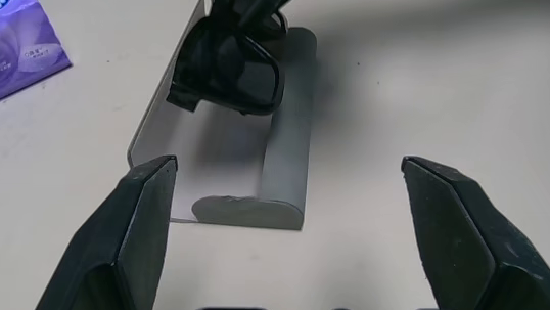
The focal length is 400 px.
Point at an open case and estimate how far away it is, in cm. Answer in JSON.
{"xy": [242, 134], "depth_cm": 25.1}
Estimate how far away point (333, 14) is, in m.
0.345
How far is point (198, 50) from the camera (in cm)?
18.0
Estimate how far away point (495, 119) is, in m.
0.241
